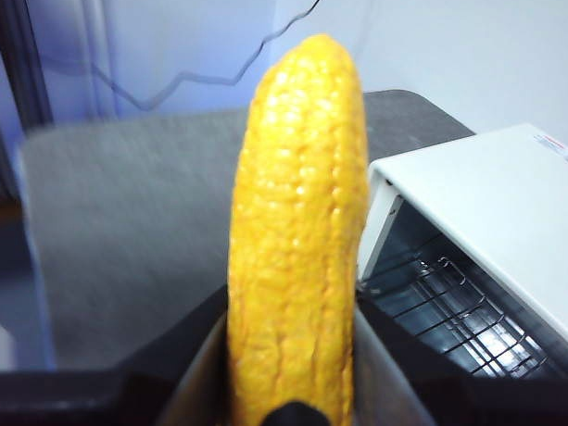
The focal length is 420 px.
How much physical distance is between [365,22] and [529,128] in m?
0.58

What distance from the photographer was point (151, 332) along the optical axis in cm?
40.8

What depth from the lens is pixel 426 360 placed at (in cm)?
8.5

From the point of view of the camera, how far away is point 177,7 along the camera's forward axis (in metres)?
1.00

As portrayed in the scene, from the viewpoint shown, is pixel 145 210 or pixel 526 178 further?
pixel 145 210

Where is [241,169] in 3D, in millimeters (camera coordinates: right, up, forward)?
(-10, 10, 99)

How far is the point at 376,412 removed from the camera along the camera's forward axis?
0.307ft

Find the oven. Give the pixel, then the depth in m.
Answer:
(503, 217), 0.293 m

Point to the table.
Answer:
(125, 235)

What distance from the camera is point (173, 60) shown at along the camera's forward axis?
3.510 feet

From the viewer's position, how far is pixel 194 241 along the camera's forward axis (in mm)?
506

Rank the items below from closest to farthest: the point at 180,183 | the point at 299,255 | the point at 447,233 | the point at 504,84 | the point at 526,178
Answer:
the point at 299,255 → the point at 447,233 → the point at 526,178 → the point at 180,183 → the point at 504,84

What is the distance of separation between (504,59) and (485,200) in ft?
1.57

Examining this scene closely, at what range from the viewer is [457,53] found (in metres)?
0.73

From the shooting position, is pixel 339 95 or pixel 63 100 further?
pixel 63 100

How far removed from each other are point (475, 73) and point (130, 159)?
583mm

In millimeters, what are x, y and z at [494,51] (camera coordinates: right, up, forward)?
(341, 263, 678)

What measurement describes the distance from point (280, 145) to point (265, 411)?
5.8 cm

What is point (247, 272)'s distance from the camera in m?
0.09

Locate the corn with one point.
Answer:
[298, 243]
